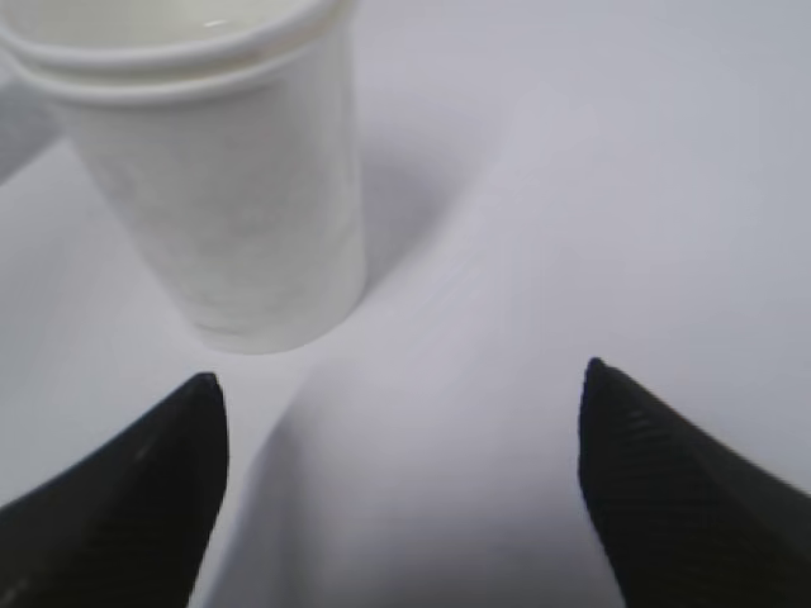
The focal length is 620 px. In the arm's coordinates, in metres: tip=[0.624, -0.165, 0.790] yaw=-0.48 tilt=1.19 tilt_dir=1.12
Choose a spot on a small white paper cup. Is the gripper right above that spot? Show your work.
Small white paper cup: pixel (229, 177)
Going straight down, the gripper lands at: (408, 468)
Error right in the picture ~ -0.029 m
Error up in the picture ~ 0.027 m
Picture right, in the arm's axes = (cos(yaw), sin(yaw)) = (cos(-0.48), sin(-0.48)) = (0.887, -0.462)
Picture up, in the arm's axes = (-sin(yaw), cos(yaw)) = (0.462, 0.887)
Move = error right * picture right + error up * picture up = -0.029 * (0.887, -0.462) + 0.027 * (0.462, 0.887) = (-0.013, 0.037) m
Goal = tip + move = (0.624, -0.165) + (-0.013, 0.037) = (0.611, -0.128) m
Distance to move = sqrt((-0.013)**2 + 0.037**2) = 0.039 m
Lined up (within 0.02 m)? 0.039 >= 0.02, so no
